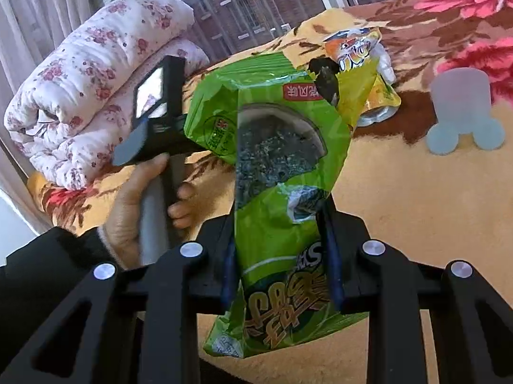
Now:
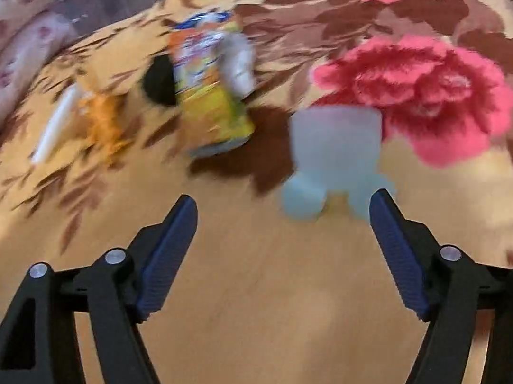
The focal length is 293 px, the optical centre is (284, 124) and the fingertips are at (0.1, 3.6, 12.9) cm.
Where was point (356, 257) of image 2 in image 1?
[484, 171]
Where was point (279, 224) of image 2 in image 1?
[427, 157]
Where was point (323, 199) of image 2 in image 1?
[456, 139]
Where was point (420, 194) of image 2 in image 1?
out of view
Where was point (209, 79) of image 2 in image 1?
[368, 66]
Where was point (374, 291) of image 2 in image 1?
[501, 188]
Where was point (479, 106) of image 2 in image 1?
out of view
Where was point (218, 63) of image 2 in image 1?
[370, 57]
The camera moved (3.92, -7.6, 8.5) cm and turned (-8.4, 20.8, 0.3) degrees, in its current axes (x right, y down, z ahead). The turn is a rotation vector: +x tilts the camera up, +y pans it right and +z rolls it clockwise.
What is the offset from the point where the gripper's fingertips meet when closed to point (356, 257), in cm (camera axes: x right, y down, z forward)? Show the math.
In image 1: (484, 171)
Lens distortion: significant, but it mostly cancels in the depth
Corrected for the turn = (484, 171) rotated by (8.4, -20.8, -0.3) degrees = (353, 123)
Disparity in y = 123 − 257 = -134 px
Pixels from centre = 123 − 124 = -1 px
Depth = (focal length × move down − pixels from centre × move ahead) ÷ disparity = (293 × (-7.6) − (-1) × 8.5) ÷ (-134) = (-2226.8 − (-8.5)) ÷ (-134) = -2218.3 ÷ (-134) = 16.6 cm
Right of the camera ≈ 4.5 cm
Down from the camera ≈ 8.4 cm
From the fingertips = (right, down, depth) − fingertips = (4.5, 8.4, 16.6) − (0.1, 3.6, 12.9) = (4.4, 4.8, 3.7) cm
Between the fingers? no
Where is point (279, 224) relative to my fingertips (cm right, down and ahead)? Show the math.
In image 1: (427, 157)
Lens distortion: significant, but it mostly cancels in the depth
Corrected for the turn = (427, 157) rotated by (8.4, -20.8, -0.3) degrees = (310, 112)
Disparity in y = 112 − 224 = -112 px
Pixels from centre = 112 − 124 = -12 px
Depth = (focal length × move down − pixels from centre × move ahead) ÷ disparity = (293 × (-7.6) − (-12) × 8.5) ÷ (-112) = (-2226.8 − (-102)) ÷ (-112) = -2124.8 ÷ (-112) = 19.0 cm
Right of the camera ≈ -0.3 cm
Down from the camera ≈ 6.8 cm
From the fingertips = (right, down, depth) − fingertips = (-0.3, 6.8, 19.0) − (0.1, 3.6, 12.9) = (-0.4, 3.2, 6.1) cm
Between the fingers? no
